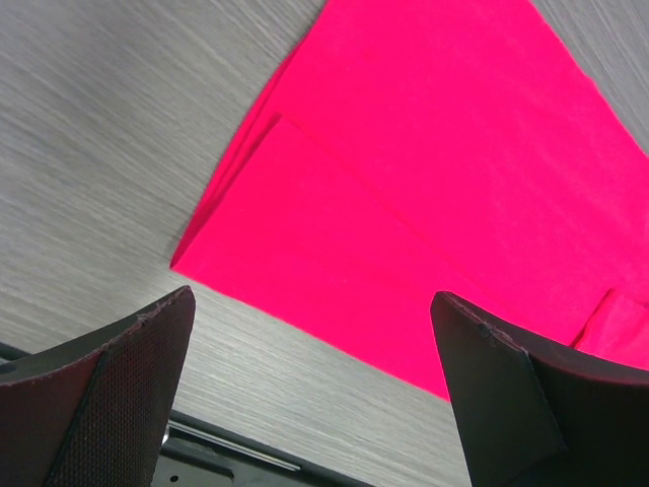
Prompt: How far back from the lens is the point at 192,405?
Response: 31.0 centimetres

Prompt: Estimate how far from the lens the point at 105,161 is.
Response: 25.0 centimetres

Prompt: Let me know the depth of the point at 378,154.
Response: 31.4 centimetres

Prompt: How far away does the point at 30,391 sit from the point where this was shot?
Response: 6.3 centimetres

Prompt: please estimate depth for the point at 388,317
Response: 35.3 centimetres

